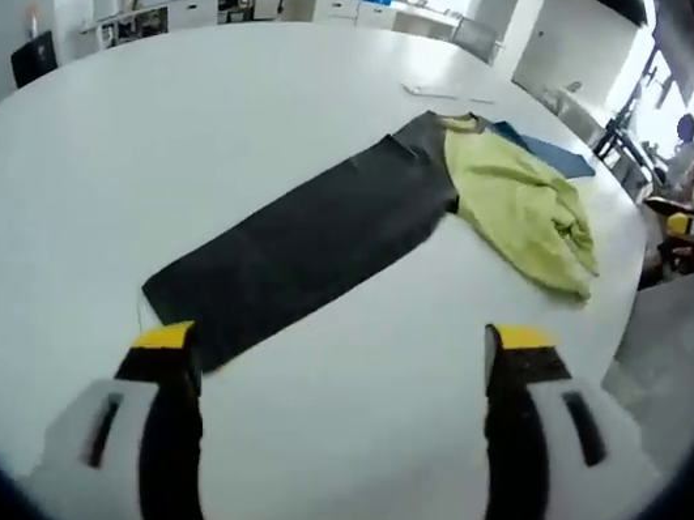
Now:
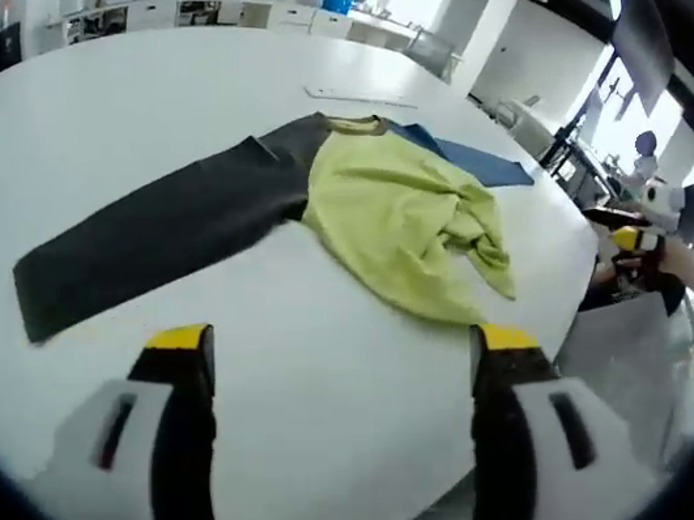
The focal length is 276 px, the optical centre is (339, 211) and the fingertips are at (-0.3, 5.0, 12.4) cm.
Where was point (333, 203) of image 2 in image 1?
[476, 197]
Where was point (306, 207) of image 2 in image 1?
[459, 201]
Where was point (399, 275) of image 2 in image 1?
[533, 256]
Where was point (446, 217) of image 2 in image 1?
[551, 207]
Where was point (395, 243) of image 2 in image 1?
[524, 231]
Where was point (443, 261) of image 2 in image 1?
[560, 244]
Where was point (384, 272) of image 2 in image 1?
[522, 255]
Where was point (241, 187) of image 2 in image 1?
[400, 183]
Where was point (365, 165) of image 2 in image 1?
[482, 162]
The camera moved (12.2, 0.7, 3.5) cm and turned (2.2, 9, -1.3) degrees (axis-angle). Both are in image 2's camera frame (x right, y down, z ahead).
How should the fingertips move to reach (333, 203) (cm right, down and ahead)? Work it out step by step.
Match in image 1: (476, 197)
Lens distortion: too large to triangulate
Estimated depth ≈ 29.3 cm
Right of the camera = (x - centre x) × depth / focal length = (333 - 339) × 29.3 / 276 = -0.6 cm
Down from the camera = (y - centre y) × depth / focal length = (203 - 211) × 29.3 / 276 = -0.8 cm
Offset = (right, down, depth) - fingertips = (-0.6, -0.8, 29.3) - (-0.3, 5.0, 12.4) = (-0.3, -5.8, 16.9) cm
Would the fingertips close on that exact spot? no
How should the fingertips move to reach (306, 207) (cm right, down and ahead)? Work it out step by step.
Match in image 1: (459, 201)
Lens distortion: too large to triangulate
Estimated depth ≈ 27.7 cm
Right of the camera = (x - centre x) × depth / focal length = (306 - 339) × 27.7 / 276 = -3.3 cm
Down from the camera = (y - centre y) × depth / focal length = (207 - 211) × 27.7 / 276 = -0.4 cm
Offset = (right, down, depth) - fingertips = (-3.3, -0.4, 27.7) - (-0.3, 5.0, 12.4) = (-3.0, -5.4, 15.3) cm
Would the fingertips close on that exact spot? no
